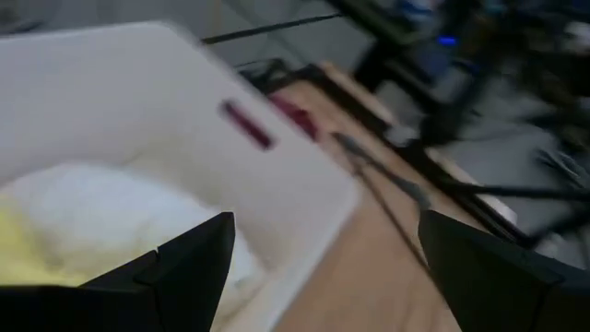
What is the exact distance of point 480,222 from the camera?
0.77m

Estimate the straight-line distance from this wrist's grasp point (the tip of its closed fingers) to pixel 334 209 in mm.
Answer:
219

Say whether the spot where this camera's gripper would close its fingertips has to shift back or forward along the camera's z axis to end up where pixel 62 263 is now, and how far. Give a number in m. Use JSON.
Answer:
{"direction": "forward", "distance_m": 0.141}

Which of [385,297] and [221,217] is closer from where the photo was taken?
[221,217]

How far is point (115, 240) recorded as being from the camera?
10.67 inches

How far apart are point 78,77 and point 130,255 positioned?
175mm

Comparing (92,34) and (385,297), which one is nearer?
(92,34)

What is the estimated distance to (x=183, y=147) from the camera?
445mm

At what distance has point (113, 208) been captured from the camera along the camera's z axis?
283 mm

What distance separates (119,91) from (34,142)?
9.3cm

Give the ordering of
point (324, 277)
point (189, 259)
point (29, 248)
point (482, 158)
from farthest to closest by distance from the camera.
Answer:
point (482, 158) > point (324, 277) > point (29, 248) > point (189, 259)

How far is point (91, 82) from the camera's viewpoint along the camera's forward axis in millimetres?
294

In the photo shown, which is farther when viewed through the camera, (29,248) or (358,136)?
(358,136)

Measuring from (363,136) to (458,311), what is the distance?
0.70 m

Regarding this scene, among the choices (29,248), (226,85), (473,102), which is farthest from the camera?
(473,102)

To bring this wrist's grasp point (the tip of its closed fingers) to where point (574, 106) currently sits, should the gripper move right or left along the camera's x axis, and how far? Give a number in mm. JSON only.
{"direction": "right", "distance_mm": 343}

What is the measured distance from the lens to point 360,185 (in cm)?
64.9

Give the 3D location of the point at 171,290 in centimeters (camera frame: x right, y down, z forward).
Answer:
(-2.7, 2.7, 6.4)

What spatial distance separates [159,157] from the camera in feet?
1.50

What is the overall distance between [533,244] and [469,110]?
0.40 m

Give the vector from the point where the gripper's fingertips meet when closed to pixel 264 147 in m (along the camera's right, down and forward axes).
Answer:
(-0.050, -0.045, 0.253)

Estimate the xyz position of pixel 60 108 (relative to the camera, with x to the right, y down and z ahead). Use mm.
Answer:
(-229, -58, 285)

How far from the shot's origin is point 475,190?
0.78 m

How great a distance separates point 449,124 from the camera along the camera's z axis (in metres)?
0.74

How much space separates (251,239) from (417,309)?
0.32 m

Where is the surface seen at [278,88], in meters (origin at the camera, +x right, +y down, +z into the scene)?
(-0.045, -0.194, 0.727)
